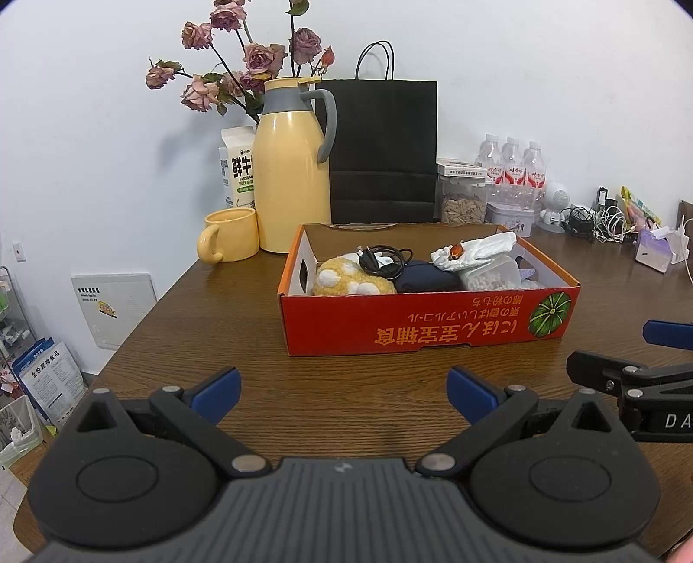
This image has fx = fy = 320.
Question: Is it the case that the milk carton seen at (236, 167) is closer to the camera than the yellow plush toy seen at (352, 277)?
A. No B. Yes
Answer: A. No

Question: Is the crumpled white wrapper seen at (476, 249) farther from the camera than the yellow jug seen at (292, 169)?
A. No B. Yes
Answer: A. No

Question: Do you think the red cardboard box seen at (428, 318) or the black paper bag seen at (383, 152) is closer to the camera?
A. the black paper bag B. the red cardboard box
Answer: B. the red cardboard box

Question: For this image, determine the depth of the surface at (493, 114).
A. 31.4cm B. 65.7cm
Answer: B. 65.7cm

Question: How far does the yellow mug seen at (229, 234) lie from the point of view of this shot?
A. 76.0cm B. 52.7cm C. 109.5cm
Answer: B. 52.7cm

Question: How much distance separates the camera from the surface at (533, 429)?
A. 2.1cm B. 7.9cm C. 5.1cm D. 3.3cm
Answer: B. 7.9cm

